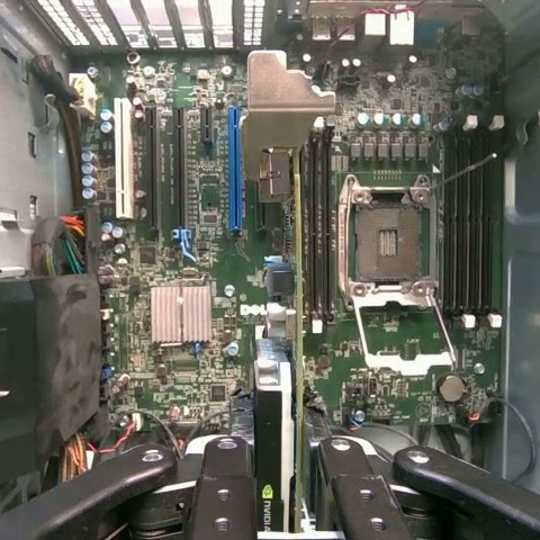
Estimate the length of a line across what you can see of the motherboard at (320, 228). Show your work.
True size ≈ 30.4 cm
Edge pixels: (100, 234), (500, 224)
Size in the image = √((500 - 100)² + (234 - 224)²) = 400 px
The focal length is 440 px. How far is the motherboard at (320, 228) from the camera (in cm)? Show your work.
Distance = focal length × true size / size in the image = 440 × 30.4 / 400 = 33.4 cm
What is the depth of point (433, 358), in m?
0.30
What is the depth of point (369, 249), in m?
0.34
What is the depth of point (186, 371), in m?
0.34
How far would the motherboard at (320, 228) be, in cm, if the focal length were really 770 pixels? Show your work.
Distance = focal length × true size / size in the image = 770 × 30.4 / 400 = 58.5 cm
